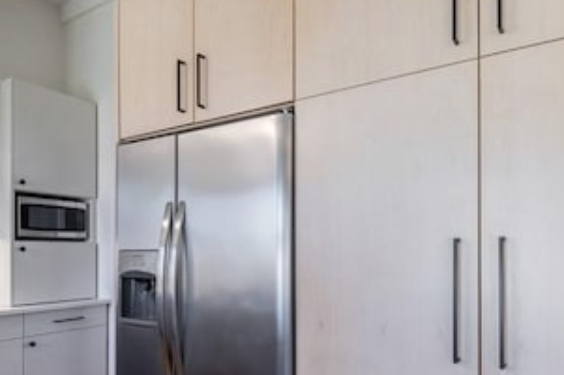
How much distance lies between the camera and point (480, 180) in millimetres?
1387

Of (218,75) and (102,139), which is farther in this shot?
(102,139)

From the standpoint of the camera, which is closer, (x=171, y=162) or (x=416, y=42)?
(x=416, y=42)

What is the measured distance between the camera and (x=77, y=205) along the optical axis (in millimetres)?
3733

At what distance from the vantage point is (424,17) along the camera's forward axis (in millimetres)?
1528

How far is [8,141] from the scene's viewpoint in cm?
338

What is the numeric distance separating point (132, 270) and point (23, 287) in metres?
1.59

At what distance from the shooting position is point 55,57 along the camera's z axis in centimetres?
424

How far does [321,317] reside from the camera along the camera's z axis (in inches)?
65.0

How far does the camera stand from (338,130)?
1.67m

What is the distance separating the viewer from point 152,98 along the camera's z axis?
7.26ft

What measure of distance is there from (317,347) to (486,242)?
0.64 metres

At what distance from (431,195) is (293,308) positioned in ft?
1.94

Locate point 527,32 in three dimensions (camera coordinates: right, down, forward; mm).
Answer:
(602, -369, 1351)

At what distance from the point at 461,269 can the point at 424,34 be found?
0.66m

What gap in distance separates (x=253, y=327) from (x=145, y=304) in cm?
58

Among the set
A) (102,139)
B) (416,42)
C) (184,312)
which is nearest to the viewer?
(416,42)

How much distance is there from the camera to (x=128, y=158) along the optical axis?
223 cm

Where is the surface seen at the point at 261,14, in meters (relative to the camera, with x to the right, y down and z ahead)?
(-0.07, -0.59, 1.90)

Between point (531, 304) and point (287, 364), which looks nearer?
point (531, 304)

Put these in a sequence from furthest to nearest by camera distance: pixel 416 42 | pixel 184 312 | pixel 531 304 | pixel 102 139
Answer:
pixel 102 139, pixel 184 312, pixel 416 42, pixel 531 304

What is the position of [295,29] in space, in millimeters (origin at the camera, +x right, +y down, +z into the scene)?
(41, -514, 1810)

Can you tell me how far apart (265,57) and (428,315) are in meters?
1.03
